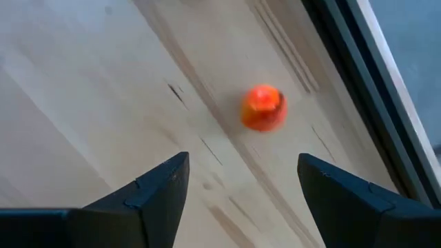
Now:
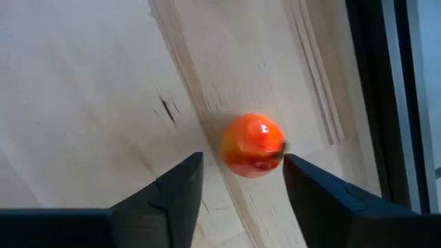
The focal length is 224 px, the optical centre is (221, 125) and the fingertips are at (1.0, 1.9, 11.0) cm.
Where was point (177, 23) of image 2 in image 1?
[168, 29]
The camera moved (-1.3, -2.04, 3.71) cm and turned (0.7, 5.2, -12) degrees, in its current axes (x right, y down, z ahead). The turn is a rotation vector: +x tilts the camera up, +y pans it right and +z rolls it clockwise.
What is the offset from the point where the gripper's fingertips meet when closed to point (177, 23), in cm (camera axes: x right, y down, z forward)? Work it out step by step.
In image 1: (168, 29)
Lens distortion: small
Corrected for the turn = (168, 29) rotated by (-0.7, -5.2, 12) degrees = (168, 19)
Shift in x = 168 - 177 = -9 px, too small to triangulate
Depth ≈ 10.3 cm
Right of the camera = (x - centre x) × depth / focal length = (177 - 221) × 10.3 / 224 = -2.0 cm
Down from the camera = (y - centre y) × depth / focal length = (23 - 125) × 10.3 / 224 = -4.7 cm
From the fingertips = (right, down, depth) - fingertips = (-2.0, -4.7, 10.3) - (1.0, 1.9, 11.0) = (-3.0, -6.6, -0.7) cm
Would closing now pinch that exact spot? no
